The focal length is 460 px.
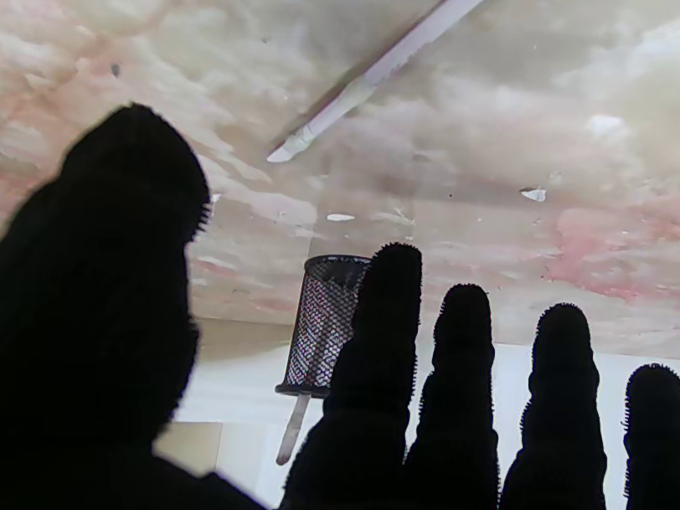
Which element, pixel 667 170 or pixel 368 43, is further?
pixel 667 170

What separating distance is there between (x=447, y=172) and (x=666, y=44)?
10.5 centimetres

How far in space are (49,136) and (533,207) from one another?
0.243 meters

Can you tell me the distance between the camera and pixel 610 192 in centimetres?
20.5

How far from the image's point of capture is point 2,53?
0.628 ft

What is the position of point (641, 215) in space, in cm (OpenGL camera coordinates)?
(16.0, 2.1, -22.0)

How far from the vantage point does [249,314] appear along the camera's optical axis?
2.044 ft

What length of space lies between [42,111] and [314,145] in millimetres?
119

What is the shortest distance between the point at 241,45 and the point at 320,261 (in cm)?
21.0

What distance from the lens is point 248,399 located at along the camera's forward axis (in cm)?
61.3

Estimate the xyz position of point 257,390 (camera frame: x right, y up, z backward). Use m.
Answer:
(-0.103, -0.176, -0.618)

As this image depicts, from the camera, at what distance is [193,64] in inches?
6.92

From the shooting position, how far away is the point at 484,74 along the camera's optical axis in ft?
0.495

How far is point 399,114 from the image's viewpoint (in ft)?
0.593

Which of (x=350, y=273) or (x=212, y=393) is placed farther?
(x=212, y=393)

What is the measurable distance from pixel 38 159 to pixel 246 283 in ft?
0.731

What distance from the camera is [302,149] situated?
21.7 cm

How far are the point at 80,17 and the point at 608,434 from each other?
26.80 inches

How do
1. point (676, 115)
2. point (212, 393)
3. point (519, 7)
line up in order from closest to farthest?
point (519, 7)
point (676, 115)
point (212, 393)

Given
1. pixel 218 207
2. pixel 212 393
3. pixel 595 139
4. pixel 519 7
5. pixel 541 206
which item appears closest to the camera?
pixel 519 7

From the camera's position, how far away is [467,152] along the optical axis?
0.197m

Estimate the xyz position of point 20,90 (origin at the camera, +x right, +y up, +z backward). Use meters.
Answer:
(-0.127, 0.067, -0.212)

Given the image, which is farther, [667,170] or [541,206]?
[541,206]
